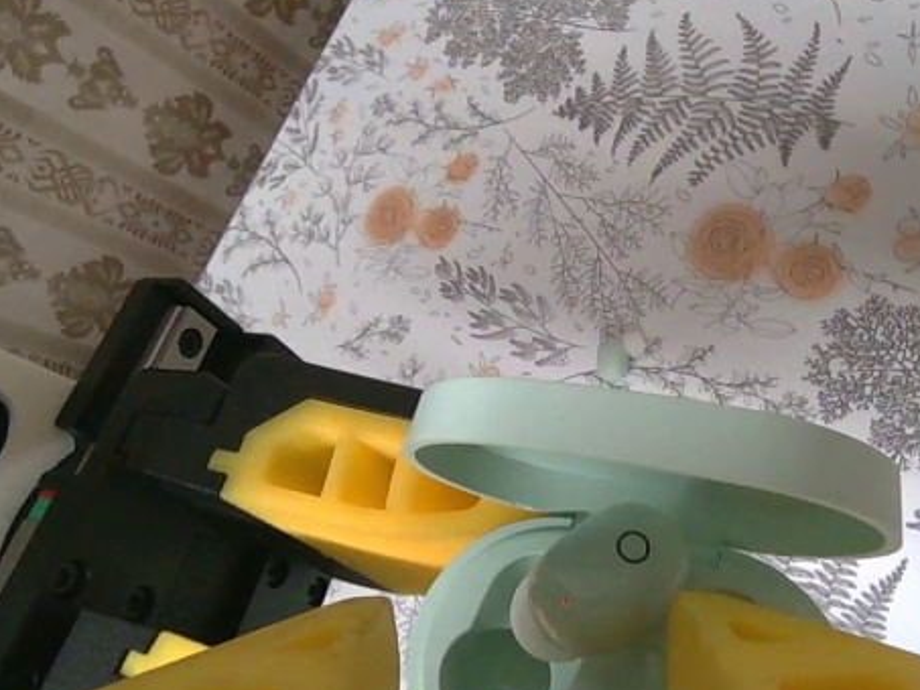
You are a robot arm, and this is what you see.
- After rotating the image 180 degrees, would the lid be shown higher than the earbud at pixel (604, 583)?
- No.
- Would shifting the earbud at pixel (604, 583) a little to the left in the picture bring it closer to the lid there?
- No.
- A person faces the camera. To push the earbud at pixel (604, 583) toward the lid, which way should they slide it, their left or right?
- Left.
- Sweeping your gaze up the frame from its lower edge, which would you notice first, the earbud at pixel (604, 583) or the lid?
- The earbud.
